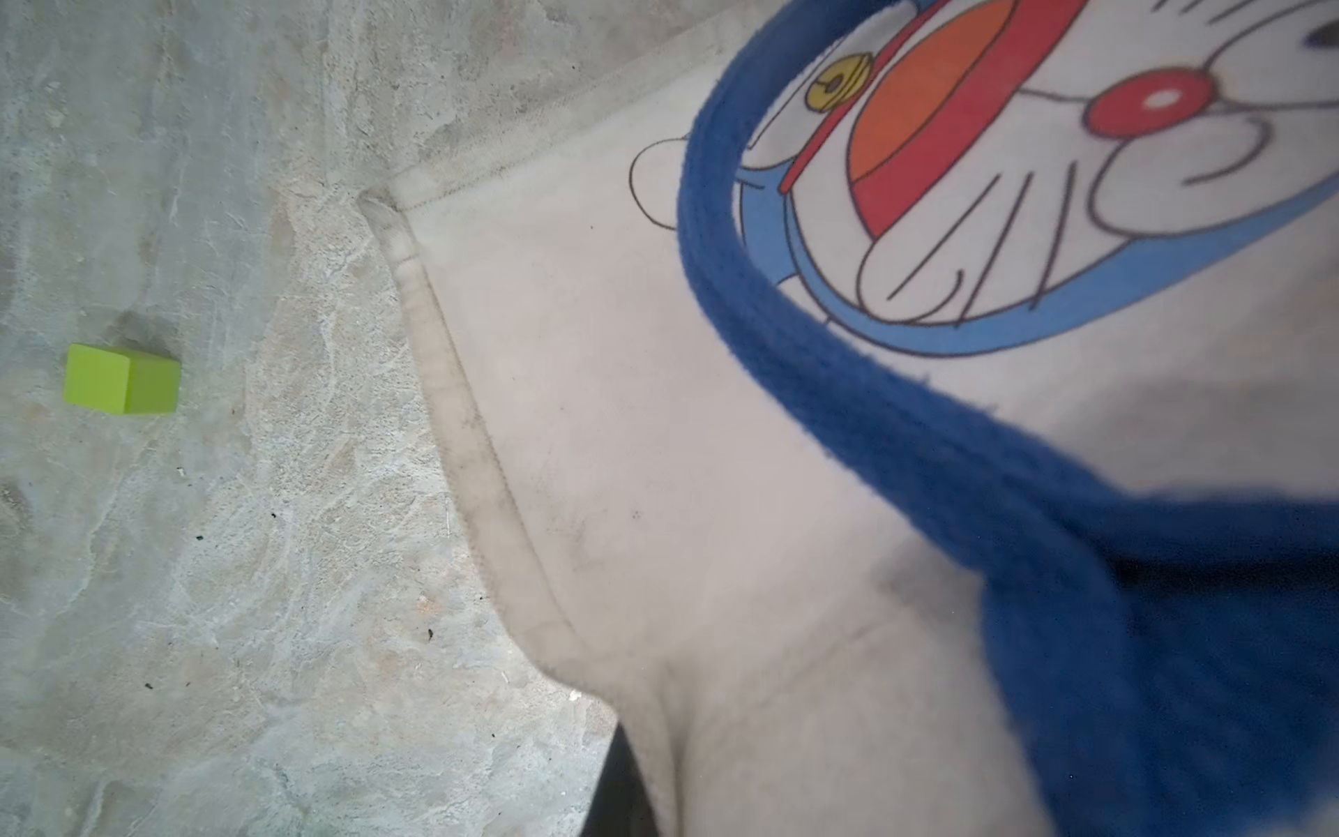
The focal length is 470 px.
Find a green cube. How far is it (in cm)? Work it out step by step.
Pixel: (123, 378)
Edge pixels: (118, 415), (125, 348)
Size in the image = √((125 − 118)² + (415 − 348)²) = 67 px
Real size ≈ 3.3 cm
Distance from the camera = focal length × real size / size in the image = 470 × 3.3 / 67 = 23.1 cm
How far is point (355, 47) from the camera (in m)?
0.258
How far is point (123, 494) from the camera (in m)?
0.272
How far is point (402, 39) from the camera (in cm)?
25.9
